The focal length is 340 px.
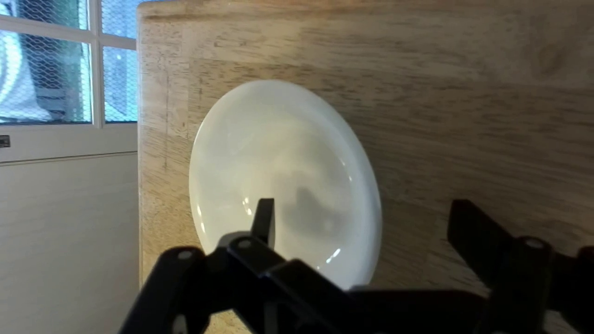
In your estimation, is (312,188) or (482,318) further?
(312,188)

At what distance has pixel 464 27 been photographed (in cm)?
14.6

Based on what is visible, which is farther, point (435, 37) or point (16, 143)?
point (16, 143)

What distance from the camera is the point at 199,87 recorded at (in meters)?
0.255

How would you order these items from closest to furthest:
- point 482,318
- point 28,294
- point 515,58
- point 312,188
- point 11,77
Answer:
point 482,318 < point 515,58 < point 312,188 < point 11,77 < point 28,294

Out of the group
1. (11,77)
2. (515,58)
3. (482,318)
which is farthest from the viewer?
(11,77)

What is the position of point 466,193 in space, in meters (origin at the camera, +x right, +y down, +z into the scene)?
(0.076, 0.011, 0.155)

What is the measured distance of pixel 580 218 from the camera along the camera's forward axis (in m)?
0.132

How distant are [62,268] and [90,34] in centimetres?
80.4

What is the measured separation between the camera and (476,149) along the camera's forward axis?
0.492 ft

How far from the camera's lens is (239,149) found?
0.689 feet

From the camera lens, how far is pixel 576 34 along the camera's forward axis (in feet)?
0.410

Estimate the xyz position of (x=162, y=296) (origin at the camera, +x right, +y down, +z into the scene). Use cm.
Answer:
(-3.7, 3.4, 9.1)

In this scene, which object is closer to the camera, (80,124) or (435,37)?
(435,37)

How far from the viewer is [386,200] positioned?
0.179 m

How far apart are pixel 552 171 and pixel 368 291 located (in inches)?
3.77

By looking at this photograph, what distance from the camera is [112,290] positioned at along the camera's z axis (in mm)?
1354

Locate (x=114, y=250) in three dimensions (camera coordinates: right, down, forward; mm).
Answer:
(-714, 313, 1315)

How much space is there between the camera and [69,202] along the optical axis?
1156 mm

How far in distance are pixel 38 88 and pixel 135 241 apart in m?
0.645

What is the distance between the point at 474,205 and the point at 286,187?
0.337 feet

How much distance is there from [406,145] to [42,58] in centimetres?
124.9

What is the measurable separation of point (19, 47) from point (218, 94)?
3.622 ft
